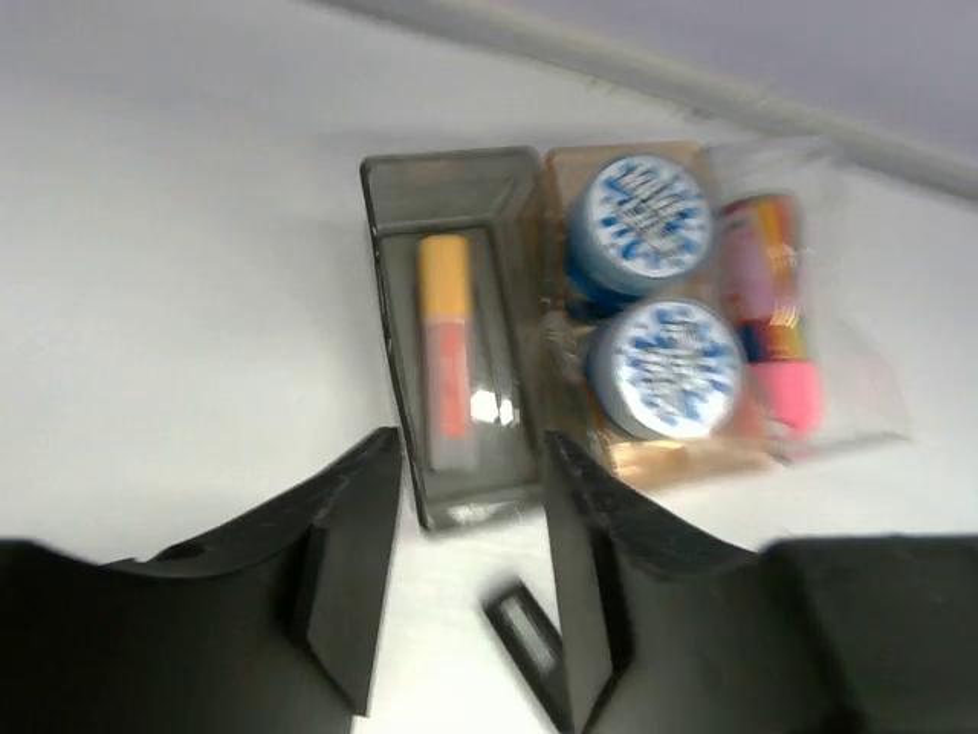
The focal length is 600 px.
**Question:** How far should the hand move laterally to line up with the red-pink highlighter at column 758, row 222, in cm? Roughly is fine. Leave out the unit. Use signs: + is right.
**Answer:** +15

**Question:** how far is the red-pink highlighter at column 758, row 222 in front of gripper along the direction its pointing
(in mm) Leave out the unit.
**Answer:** 190

